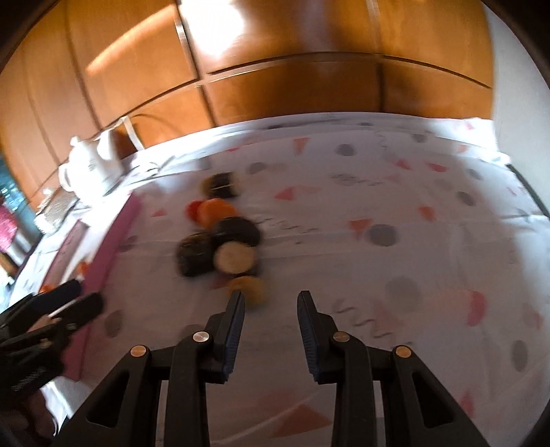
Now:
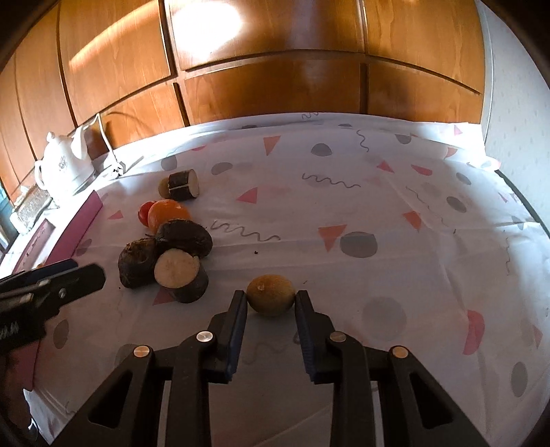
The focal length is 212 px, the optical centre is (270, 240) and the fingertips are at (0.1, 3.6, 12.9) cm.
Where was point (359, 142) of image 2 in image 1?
[379, 142]
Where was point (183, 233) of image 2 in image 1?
[237, 228]
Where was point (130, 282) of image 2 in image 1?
[190, 270]
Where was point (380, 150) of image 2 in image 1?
[398, 149]
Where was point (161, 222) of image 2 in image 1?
[216, 219]
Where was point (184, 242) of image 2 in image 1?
[238, 236]
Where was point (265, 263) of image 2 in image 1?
[307, 251]
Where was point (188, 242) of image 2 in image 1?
[242, 236]
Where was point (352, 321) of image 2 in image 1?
[377, 297]
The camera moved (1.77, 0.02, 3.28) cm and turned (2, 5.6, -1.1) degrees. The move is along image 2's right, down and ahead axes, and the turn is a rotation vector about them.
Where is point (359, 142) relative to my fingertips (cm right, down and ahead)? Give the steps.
Same point in image 1: (379, 142)
Lens distortion: too large to triangulate
Estimated depth ≈ 26.4 cm
Right of the camera ≈ 12.9 cm
Down from the camera ≈ -14.2 cm
Offset = (right, down, depth) − fingertips = (12.9, -14.2, 26.4) − (0.1, 3.6, 12.9) = (12.8, -17.8, 13.5) cm
Between the fingers? no
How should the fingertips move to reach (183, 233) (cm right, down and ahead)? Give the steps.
Same point in image 1: (237, 228)
Lens distortion: too large to triangulate
Estimated depth ≈ 14.3 cm
Right of the camera ≈ -6.2 cm
Down from the camera ≈ -0.5 cm
Offset = (right, down, depth) − fingertips = (-6.2, -0.5, 14.3) − (0.1, 3.6, 12.9) = (-6.3, -4.1, 1.4) cm
Between the fingers? no
